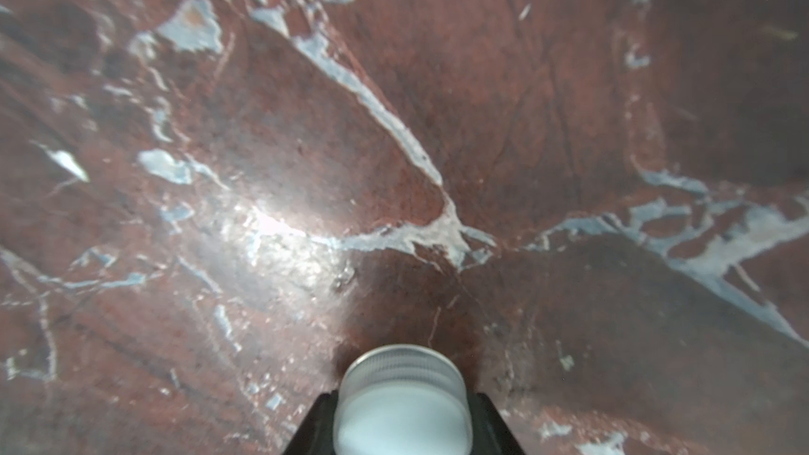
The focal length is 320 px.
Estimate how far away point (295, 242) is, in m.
0.085
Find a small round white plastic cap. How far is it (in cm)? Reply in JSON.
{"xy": [401, 415], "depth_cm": 8.1}
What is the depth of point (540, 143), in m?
0.074
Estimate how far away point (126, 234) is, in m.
0.087
